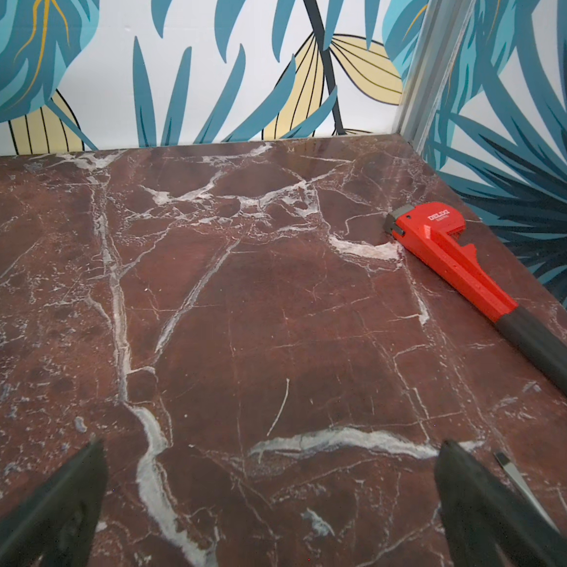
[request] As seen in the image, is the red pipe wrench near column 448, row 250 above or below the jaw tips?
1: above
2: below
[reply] 1: above
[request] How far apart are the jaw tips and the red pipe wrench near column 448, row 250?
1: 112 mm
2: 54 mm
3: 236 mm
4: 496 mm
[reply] 3: 236 mm
